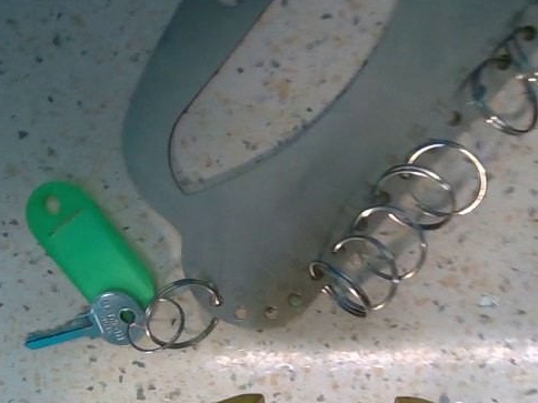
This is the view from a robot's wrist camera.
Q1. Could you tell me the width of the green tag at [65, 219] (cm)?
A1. approx. 2.1 cm

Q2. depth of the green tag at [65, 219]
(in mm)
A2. approx. 130 mm

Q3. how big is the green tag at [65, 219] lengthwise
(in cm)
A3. approx. 4.0 cm

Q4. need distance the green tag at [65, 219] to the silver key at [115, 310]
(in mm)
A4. approx. 31 mm

